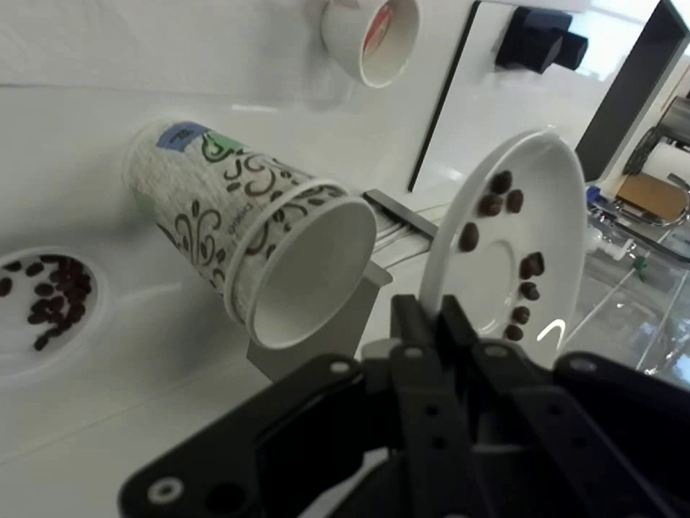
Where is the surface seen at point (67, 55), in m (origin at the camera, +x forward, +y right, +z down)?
(0.239, -0.127, -0.093)

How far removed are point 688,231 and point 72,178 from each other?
1644mm

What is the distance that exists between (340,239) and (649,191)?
4.962 feet

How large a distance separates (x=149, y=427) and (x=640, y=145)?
146.4 centimetres

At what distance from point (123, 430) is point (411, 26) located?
364mm

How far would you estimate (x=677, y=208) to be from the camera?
1.470 meters

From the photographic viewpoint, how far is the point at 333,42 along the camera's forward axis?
1.116 ft

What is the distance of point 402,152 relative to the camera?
521 mm

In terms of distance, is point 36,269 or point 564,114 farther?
point 564,114

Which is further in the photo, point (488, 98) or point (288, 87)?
point (488, 98)

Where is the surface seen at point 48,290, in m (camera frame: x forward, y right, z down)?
(0.297, -0.169, 0.018)

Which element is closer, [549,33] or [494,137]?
[549,33]

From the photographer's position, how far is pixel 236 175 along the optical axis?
0.834 ft

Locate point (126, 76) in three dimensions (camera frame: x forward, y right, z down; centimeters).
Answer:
(26.7, -11.1, -9.3)

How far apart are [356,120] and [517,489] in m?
0.381

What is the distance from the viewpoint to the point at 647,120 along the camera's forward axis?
4.532ft

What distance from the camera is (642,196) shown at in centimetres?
152.1

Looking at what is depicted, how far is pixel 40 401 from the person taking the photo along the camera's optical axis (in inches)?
13.56

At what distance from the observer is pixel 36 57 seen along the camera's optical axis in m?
0.230

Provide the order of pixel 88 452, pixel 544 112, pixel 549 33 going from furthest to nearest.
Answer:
pixel 544 112
pixel 549 33
pixel 88 452

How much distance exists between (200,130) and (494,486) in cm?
25.5

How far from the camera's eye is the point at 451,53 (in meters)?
0.493

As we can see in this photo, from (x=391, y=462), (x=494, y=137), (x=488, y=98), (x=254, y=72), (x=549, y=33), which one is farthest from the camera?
(x=494, y=137)
